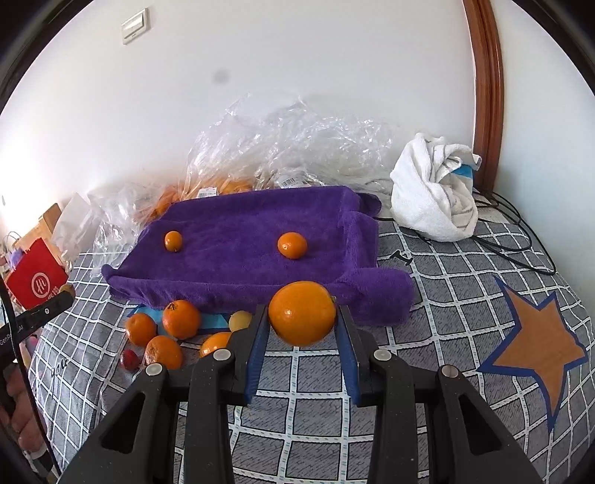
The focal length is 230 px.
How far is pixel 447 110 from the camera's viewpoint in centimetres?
36.9

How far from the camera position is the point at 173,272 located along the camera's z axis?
0.945ft

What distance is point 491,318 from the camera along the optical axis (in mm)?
169

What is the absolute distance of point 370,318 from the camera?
0.195 m

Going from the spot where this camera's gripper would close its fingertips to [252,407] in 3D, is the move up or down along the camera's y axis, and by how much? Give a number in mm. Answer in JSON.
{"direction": "down", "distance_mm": 88}

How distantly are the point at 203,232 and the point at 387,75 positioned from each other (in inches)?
18.73

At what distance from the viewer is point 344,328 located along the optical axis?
9.3cm

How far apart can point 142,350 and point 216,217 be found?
0.838 ft

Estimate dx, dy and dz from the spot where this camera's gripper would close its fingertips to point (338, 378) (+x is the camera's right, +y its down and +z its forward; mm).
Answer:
(28, 65, 37)

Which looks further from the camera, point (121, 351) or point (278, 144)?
point (278, 144)

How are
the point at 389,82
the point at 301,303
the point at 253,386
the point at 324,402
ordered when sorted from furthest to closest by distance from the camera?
the point at 389,82 → the point at 324,402 → the point at 301,303 → the point at 253,386

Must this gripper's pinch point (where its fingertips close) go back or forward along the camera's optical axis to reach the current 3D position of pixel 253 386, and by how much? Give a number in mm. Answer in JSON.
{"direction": "back", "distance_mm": 61}

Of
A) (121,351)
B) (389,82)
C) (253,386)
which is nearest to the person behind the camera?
(253,386)

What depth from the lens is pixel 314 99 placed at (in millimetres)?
391

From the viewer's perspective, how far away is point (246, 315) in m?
0.206

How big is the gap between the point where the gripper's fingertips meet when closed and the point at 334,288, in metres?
0.071

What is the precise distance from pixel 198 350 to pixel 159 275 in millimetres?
145

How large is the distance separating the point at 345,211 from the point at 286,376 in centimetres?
21.9

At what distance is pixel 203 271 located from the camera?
283 millimetres

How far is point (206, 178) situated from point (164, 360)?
382mm

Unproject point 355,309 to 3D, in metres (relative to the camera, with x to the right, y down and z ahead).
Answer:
(0.047, 0.049, 0.195)

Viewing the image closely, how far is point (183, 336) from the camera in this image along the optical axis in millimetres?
200

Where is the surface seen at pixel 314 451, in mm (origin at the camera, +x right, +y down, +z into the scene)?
(9, 143, 121)

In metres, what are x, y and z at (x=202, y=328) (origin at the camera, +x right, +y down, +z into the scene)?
(-0.108, 0.080, 0.221)

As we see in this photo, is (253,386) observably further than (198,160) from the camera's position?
No

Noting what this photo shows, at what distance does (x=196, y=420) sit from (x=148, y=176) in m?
0.650
